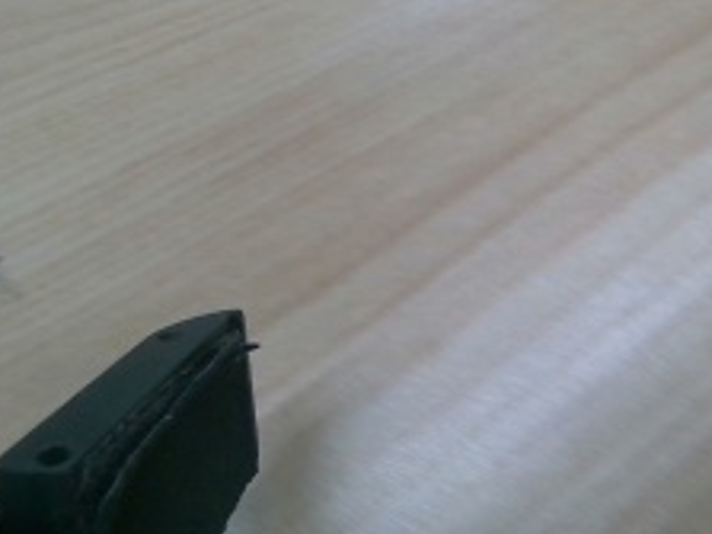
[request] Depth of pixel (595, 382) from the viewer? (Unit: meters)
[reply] 0.110
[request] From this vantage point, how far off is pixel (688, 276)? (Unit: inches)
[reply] 4.6
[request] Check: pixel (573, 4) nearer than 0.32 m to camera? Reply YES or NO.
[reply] YES
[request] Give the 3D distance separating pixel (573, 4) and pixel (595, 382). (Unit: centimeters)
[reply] 8.6
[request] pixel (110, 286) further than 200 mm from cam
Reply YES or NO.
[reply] NO
